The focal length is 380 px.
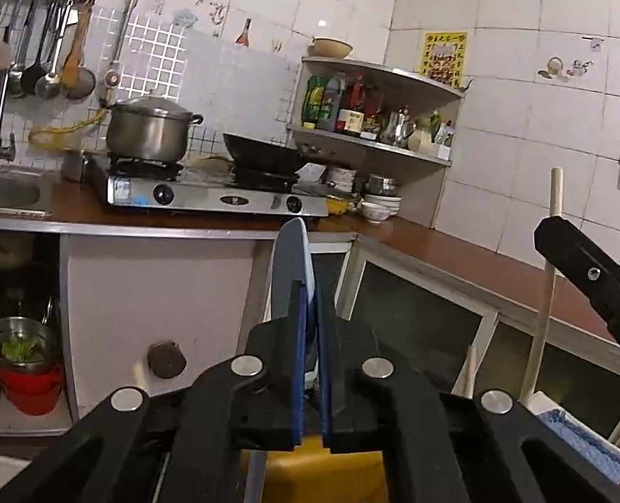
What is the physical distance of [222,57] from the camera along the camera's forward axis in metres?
1.338

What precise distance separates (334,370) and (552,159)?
1.550m

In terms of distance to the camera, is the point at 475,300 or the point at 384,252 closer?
the point at 475,300

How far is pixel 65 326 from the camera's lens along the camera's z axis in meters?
0.799

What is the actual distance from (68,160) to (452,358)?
1362 mm

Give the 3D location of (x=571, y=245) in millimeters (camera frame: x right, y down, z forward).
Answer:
(107, 1, 130)

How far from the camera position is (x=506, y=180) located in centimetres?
141.6

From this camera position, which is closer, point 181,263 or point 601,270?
point 601,270

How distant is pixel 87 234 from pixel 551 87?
167.6 centimetres

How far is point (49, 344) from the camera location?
35.27 inches

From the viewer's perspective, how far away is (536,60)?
1248 mm

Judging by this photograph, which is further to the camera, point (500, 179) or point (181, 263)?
point (500, 179)

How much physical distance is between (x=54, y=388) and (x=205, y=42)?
130.9 cm

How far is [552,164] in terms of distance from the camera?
1260 mm

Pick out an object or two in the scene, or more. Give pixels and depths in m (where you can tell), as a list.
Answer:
- yellow utensil holder (311, 492): 0.133 m
- pale blue utensil (293, 263): 0.125 m
- wooden chopstick (545, 310)
- pot (150, 133): 0.922 m

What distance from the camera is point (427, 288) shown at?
42.39 inches

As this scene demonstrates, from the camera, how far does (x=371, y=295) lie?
1.265 metres

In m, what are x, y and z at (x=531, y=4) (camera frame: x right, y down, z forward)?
(0.989, -1.042, 1.206)
